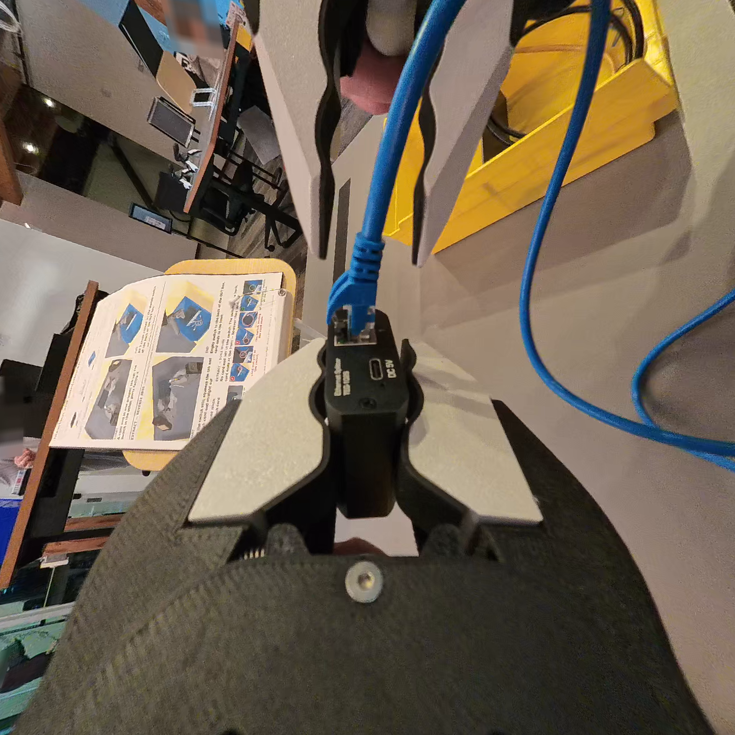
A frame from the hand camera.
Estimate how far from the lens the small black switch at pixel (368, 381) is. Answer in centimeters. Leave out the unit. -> 8.1
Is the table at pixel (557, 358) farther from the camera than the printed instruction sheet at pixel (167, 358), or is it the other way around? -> printed instruction sheet
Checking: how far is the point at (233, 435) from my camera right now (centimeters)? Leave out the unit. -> 8.0
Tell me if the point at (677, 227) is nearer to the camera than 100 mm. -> no
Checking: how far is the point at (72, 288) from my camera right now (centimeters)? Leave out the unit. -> 368.7
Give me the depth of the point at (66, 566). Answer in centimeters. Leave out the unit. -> 487.5
